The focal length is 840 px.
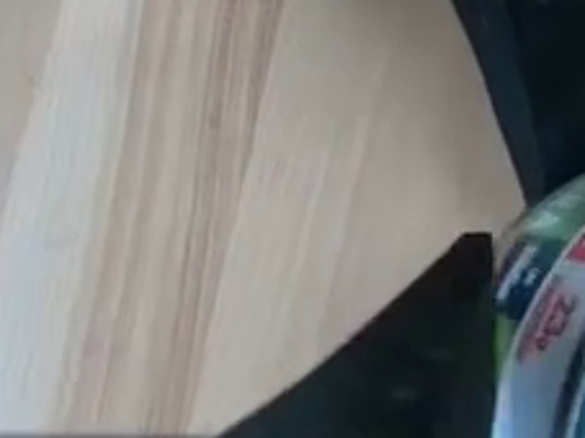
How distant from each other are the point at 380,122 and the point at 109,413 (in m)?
0.077

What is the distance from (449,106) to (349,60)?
0.078 feet

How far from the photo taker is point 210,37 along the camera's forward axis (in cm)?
18.6

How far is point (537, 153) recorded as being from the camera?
0.434 ft

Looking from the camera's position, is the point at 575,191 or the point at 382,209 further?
the point at 382,209

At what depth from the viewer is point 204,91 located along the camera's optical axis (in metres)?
0.185

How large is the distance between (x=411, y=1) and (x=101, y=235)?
80 millimetres

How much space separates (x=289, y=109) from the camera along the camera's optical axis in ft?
0.595

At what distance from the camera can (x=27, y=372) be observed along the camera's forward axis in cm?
18.2

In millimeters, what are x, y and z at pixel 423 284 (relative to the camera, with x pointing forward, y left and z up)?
(91, -14, -7)

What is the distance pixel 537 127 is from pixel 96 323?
0.097 metres

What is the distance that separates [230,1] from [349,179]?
47 mm

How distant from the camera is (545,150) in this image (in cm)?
13.2

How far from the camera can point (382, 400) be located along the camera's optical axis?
0.067 meters

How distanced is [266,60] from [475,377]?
117 millimetres

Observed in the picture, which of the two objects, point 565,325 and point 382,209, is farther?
point 382,209

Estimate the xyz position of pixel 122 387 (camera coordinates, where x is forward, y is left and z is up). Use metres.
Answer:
(0.179, 0.031, -0.032)

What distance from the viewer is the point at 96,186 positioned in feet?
0.608

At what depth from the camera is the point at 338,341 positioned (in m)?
0.173

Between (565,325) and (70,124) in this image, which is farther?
(70,124)

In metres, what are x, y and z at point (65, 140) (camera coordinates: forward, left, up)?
(0.188, 0.045, 0.017)
